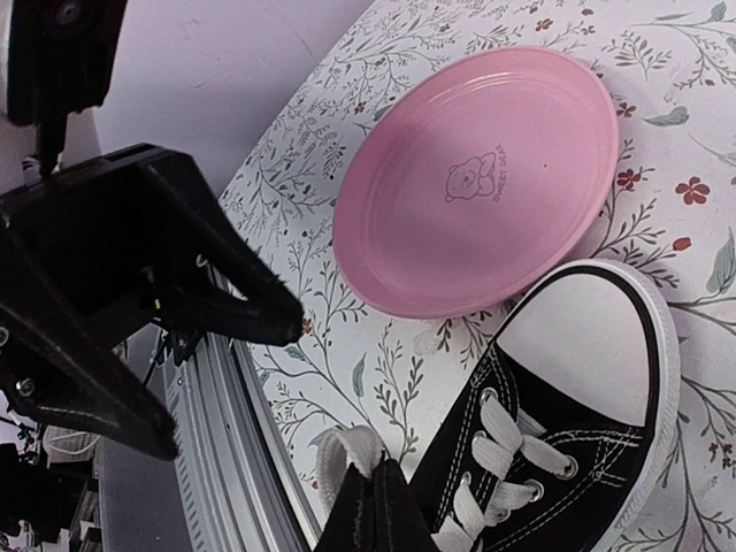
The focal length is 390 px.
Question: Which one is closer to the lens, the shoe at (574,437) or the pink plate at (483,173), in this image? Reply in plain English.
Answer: Going with the shoe.

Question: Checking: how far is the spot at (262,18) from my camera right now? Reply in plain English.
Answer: It's about 543 millimeters away.

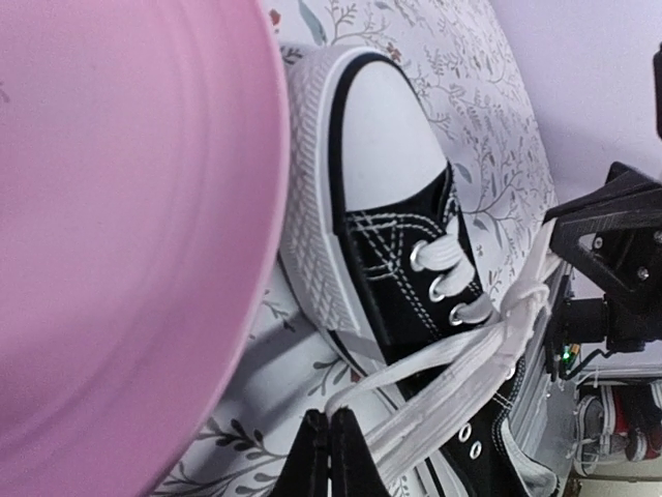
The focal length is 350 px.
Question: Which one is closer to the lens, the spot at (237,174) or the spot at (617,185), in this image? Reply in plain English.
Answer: Going with the spot at (237,174).

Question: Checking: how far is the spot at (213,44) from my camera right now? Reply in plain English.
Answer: It's about 88 millimeters away.

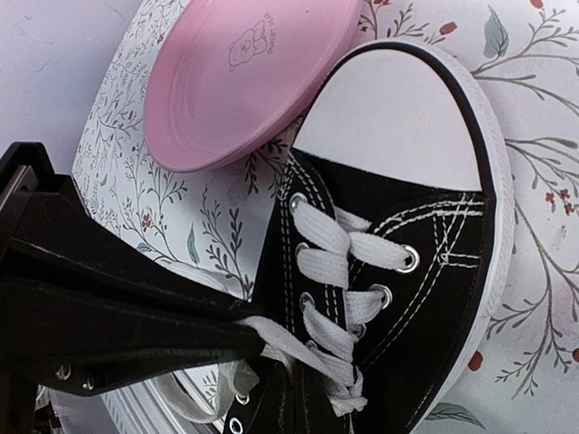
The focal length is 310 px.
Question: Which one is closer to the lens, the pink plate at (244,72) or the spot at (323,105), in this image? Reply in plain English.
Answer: Going with the spot at (323,105).

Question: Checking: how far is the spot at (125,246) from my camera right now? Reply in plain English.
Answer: It's about 78 millimeters away.

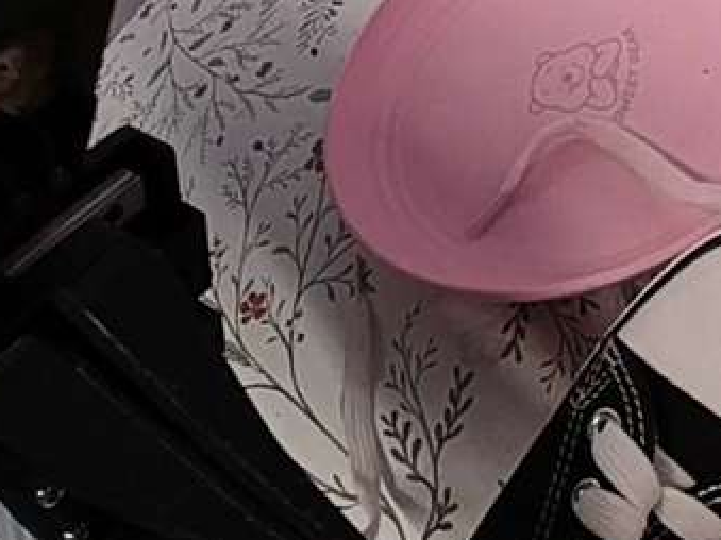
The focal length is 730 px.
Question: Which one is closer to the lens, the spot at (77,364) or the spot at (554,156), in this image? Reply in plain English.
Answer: Going with the spot at (77,364).

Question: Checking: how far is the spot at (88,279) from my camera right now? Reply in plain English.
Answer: It's about 123 millimeters away.

